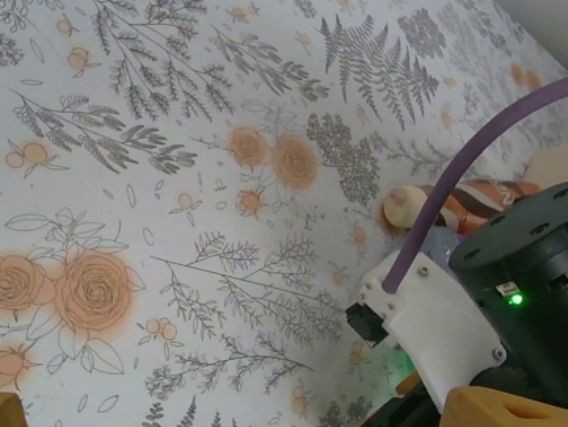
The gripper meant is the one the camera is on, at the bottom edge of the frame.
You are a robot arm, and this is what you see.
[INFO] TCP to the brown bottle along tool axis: 0.312m
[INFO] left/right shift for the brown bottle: 0.199m right
